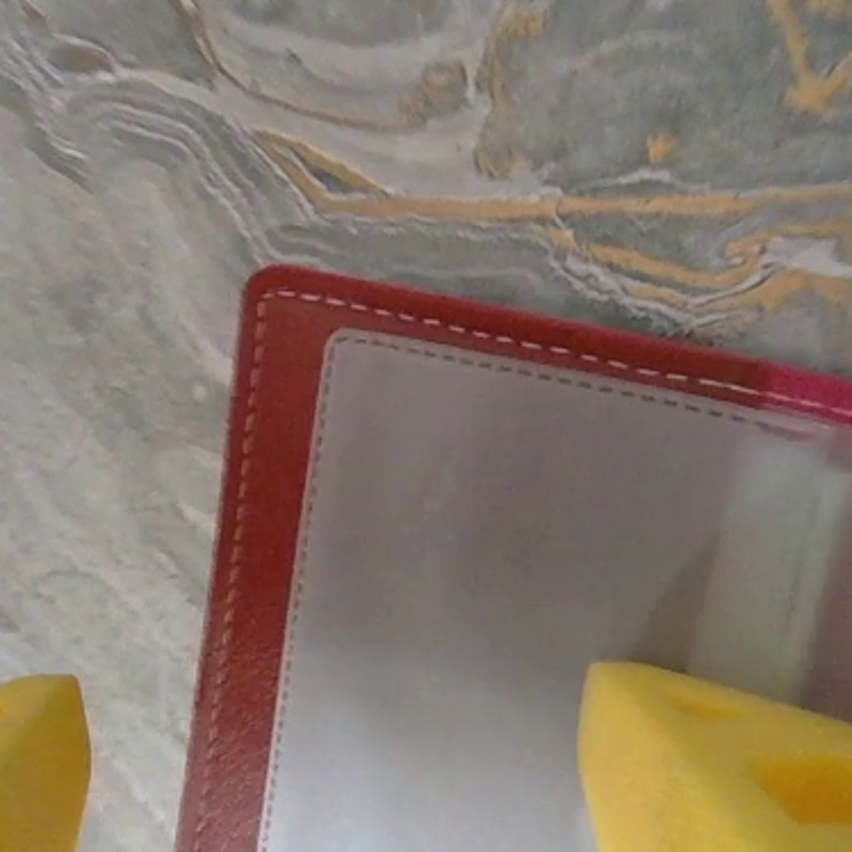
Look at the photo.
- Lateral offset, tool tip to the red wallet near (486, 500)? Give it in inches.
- 0.7in to the right.
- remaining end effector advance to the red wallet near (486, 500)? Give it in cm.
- Around 1.7cm.
